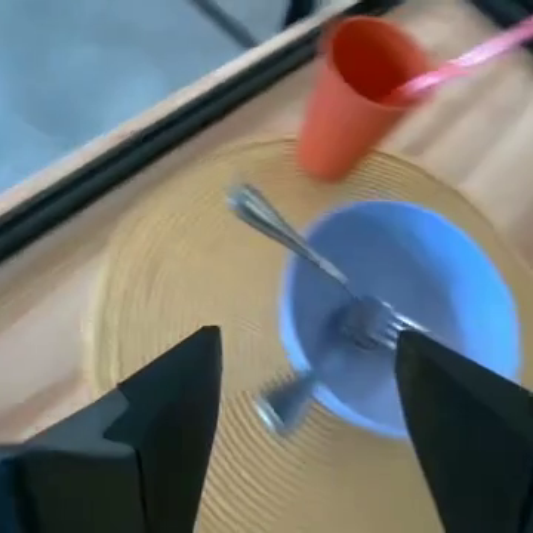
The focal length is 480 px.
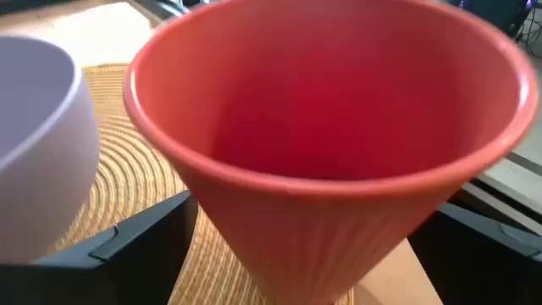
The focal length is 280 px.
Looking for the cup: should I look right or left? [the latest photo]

left

